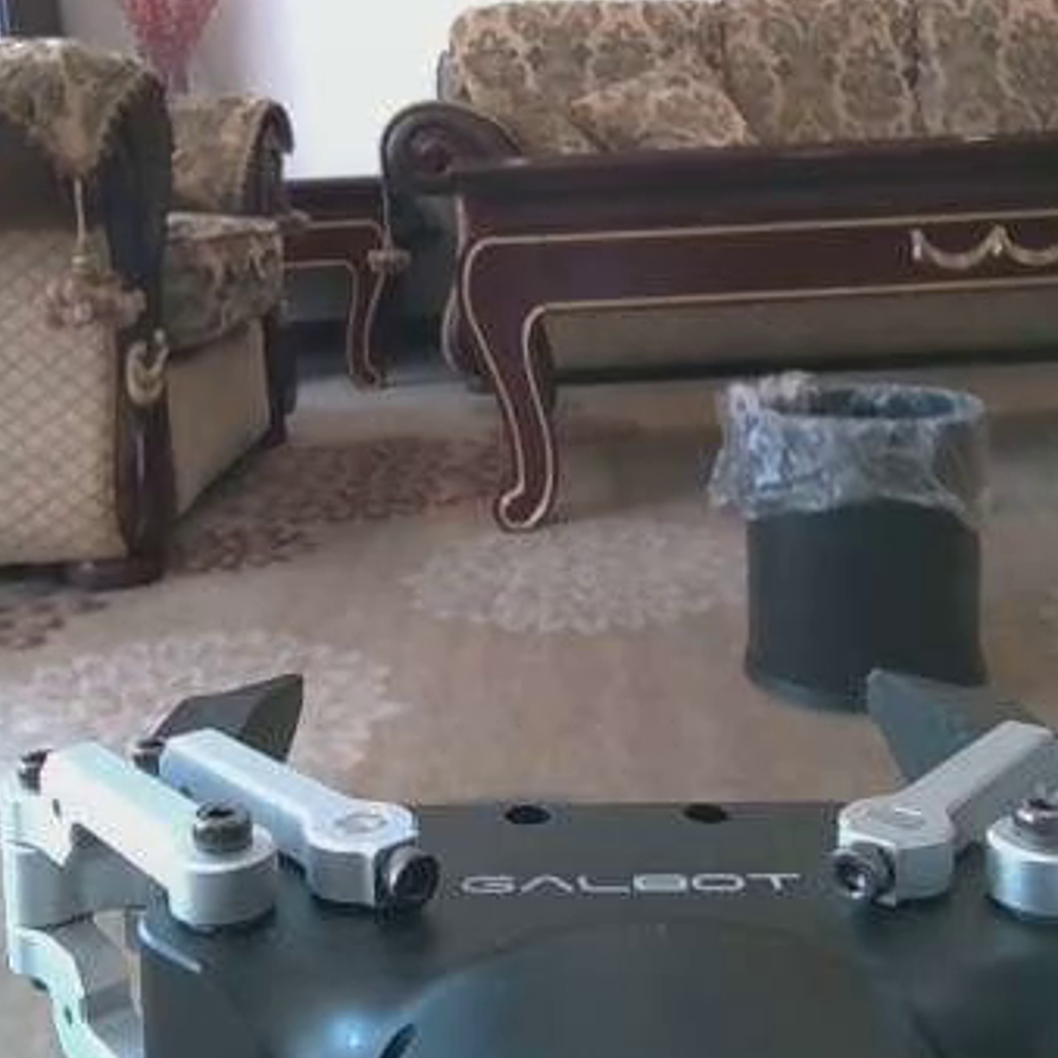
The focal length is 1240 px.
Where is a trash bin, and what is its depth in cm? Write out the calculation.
Pixel: (856, 479)
Edge pixels: (747, 543), (978, 543)
Apparent size = 978 - 747 = 231 px
Physical size ≈ 19.8 cm
Depth = focal length · physical size / apparent size = 1240 · 19.8 / 231 = 106.3 cm
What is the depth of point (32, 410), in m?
1.473
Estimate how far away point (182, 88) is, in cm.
338.6
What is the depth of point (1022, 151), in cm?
152.3
